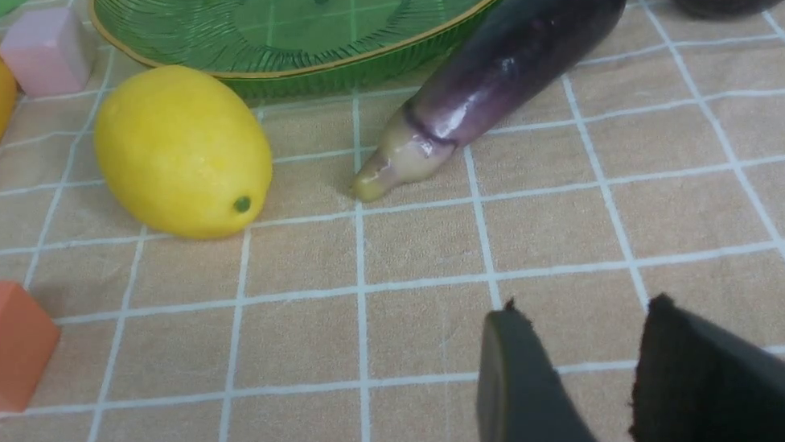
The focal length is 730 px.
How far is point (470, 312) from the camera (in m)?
0.26
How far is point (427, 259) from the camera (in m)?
0.28
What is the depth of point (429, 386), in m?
0.24
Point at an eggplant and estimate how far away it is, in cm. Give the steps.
Location: (517, 58)
Endpoints: (459, 47), (516, 110)
Apparent span = √((516 − 459)² + (110 − 47)²) = 85 px
Actual span ≈ 3.6 cm
Depth = focal length × actual span ÷ apparent span = 730 × 3.6 ÷ 85 = 30.9 cm
